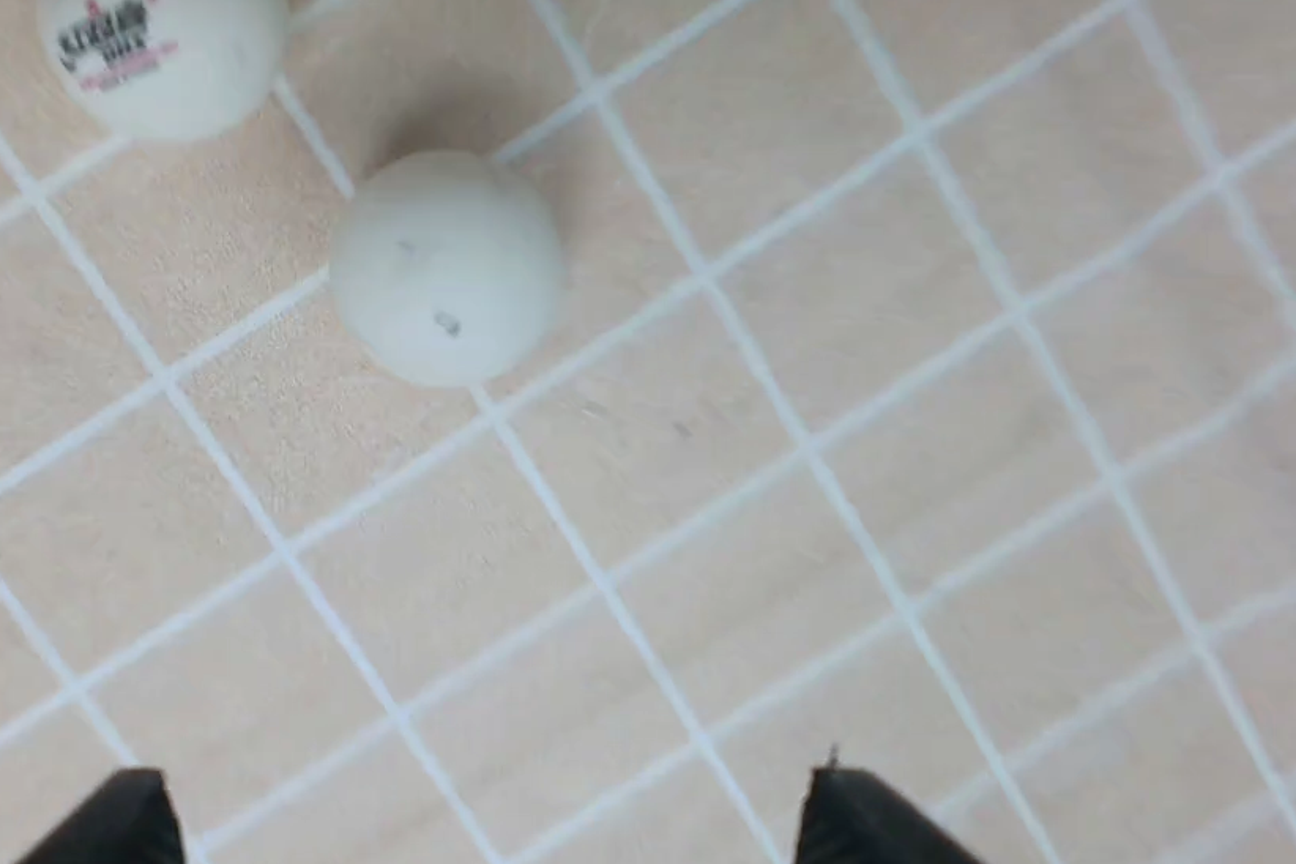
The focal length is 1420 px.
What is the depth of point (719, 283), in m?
0.270
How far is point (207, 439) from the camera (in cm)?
26.6
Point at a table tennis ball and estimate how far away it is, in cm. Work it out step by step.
Position in the image: (164, 0)
Edges: (43, 37), (286, 37)
Size in pixels = 286 - 43 = 243 px
Real size ~ 3.7 cm
Depth = focal length * real size / size in pixels = 1420 * 3.7 / 243 = 21.6 cm
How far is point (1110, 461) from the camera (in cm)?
28.3
